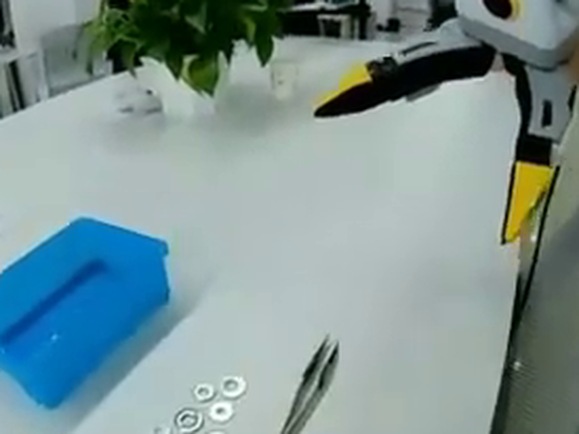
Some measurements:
Query: Find the distance between the spot at pixel (148,405) and the camera. Give it in cm. Tell me briefly.
Result: Estimated at 28.1 cm.
Query: in the picture how much farther away the spot at pixel (11,241) is than the spot at pixel (516,399)
Give it in cm. Tell me briefly.
Result: About 17.4 cm.
Query: From the camera, how far is the spot at pixel (565,289) (cm)? Tell me briefly.
Result: The spot at pixel (565,289) sits about 34.1 cm away.
Query: What's the camera's distance to the spot at pixel (335,154) (cm)? Tell me briefly.
Result: Roughly 66.6 cm from the viewpoint.
Query: Distance of the spot at pixel (57,173) from the lens (cm)? Tell me briefly.
Result: Estimated at 63.6 cm.
